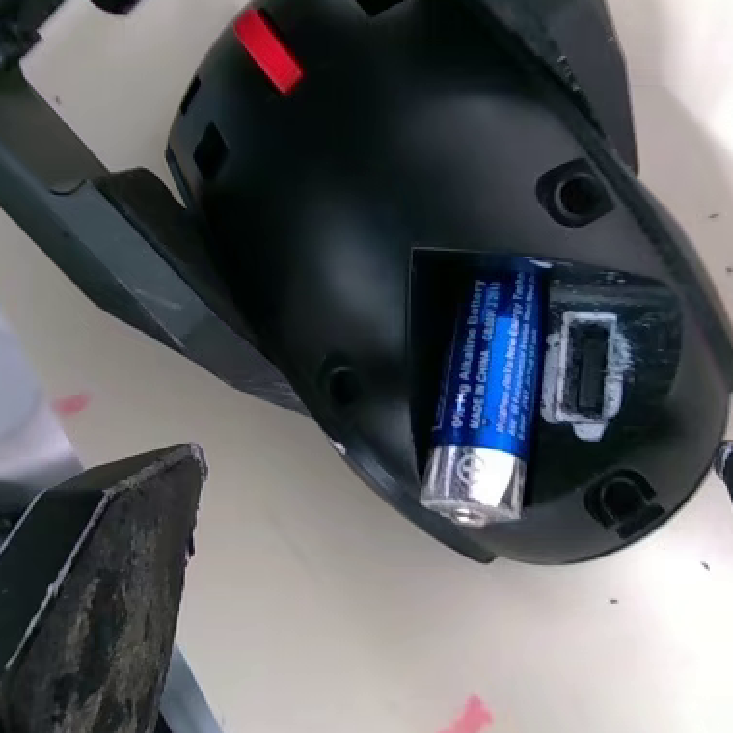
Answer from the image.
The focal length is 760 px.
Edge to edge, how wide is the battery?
0.6 inches
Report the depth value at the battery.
4.5 inches
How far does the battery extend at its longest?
1.6 inches
